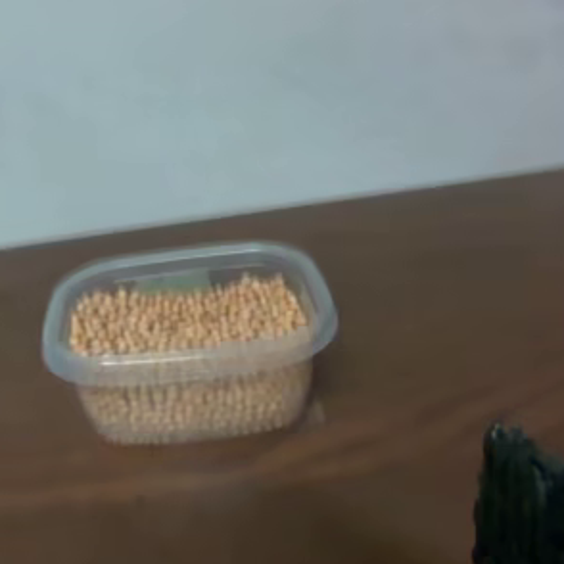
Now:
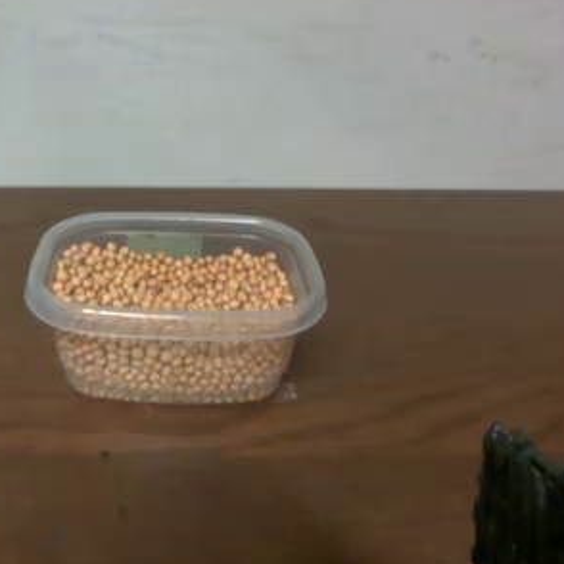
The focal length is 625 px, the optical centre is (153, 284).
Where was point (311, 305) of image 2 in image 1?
[322, 326]
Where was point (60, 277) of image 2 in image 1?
[75, 332]
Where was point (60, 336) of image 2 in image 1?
[82, 390]
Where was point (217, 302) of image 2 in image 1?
[233, 334]
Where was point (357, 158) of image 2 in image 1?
[357, 166]
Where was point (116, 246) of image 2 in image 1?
[126, 293]
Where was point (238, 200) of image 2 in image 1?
[245, 225]
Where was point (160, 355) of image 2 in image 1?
[181, 396]
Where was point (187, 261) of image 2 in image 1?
[198, 297]
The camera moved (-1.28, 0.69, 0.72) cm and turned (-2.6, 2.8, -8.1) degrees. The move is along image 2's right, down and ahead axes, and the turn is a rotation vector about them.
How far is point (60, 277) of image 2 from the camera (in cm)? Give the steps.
Same point in image 1: (75, 332)
Lens distortion: small
Without the rotation = (75, 332) rotated by (2.6, -2.8, 8.1) degrees = (40, 290)
Parallax in x = 40 - 60 = -20 px
Pixels from centre = 40 - 153 = -113 px
Depth = (focal length × move right - pixels from centre × move ahead) / parallax = (625 × (-1.28) - (-113) × 0.72) / (-20) = (-800 - (-81.36)) / (-20) = -718.64 / (-20) = 35.9 cm
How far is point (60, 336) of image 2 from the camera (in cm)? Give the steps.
Same point in image 1: (82, 390)
Lens distortion: small
Without the rotation = (82, 390) rotated by (2.6, -2.8, 8.1) degrees = (39, 349)
Parallax in x = 39 - 60 = -21 px
Pixels from centre = 39 - 153 = -114 px
Depth = (focal length × move right - pixels from centre × move ahead) / parallax = (625 × (-1.28) - (-114) × 0.72) / (-21) = (-800 - (-82.08)) / (-21) = -717.92 / (-21) = 34.2 cm
